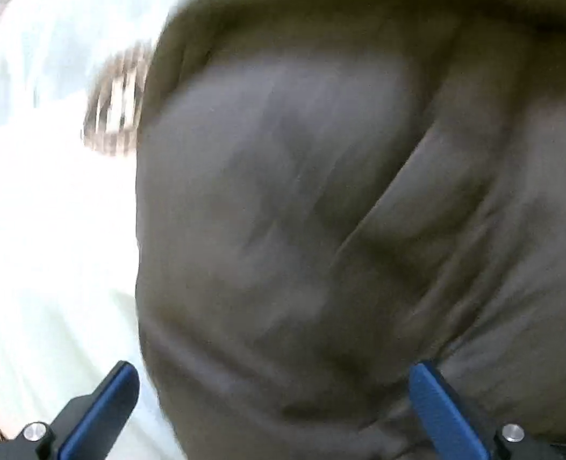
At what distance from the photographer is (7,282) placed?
9.02 inches

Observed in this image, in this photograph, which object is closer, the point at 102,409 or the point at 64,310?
the point at 102,409

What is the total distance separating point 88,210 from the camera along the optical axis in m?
0.199

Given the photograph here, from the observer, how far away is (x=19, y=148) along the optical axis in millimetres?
232

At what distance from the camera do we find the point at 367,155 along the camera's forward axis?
0.398ft

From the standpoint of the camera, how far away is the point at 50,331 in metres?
0.210

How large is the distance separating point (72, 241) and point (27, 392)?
17.8 centimetres

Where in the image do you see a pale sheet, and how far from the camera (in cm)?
(47, 229), 21.2 cm

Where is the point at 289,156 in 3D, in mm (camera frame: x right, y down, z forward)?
(3, -29, 128)

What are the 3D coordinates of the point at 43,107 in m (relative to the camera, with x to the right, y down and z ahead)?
(-0.211, -0.118, 0.224)

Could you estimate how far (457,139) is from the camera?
4.57 inches

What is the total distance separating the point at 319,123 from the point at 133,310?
0.155m

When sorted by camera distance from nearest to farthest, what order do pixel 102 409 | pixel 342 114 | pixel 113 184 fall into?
pixel 102 409
pixel 342 114
pixel 113 184

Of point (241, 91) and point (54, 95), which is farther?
point (54, 95)

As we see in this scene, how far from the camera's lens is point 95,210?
0.647 feet

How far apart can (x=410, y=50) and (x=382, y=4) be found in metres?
0.025

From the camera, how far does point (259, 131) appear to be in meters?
0.129
